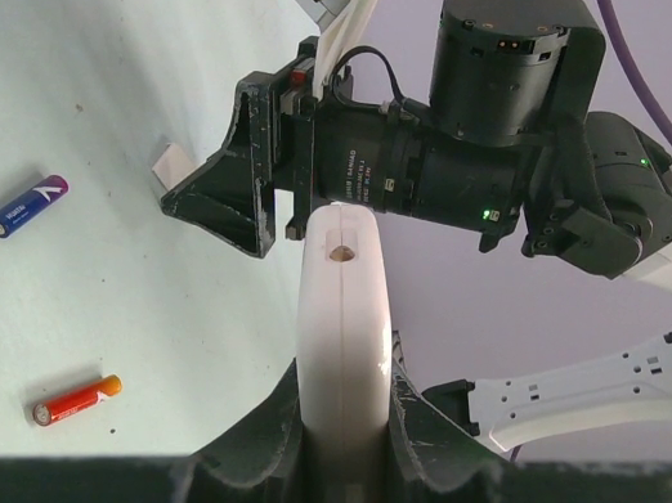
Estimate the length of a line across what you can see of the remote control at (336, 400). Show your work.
True span ≈ 1.6 cm
Endpoints: (300, 400), (389, 400)
Span in the image = 389 − 300 = 89 px
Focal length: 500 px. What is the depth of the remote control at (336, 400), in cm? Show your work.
Distance from the camera = focal length × true span ÷ span in the image = 500 × 1.6 ÷ 89 = 9.0 cm
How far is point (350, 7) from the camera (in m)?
0.23
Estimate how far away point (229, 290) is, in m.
0.38
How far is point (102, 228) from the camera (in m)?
0.27
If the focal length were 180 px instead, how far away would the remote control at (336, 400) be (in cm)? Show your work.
Distance from the camera = focal length × true span ÷ span in the image = 180 × 1.6 ÷ 89 = 3.2 cm
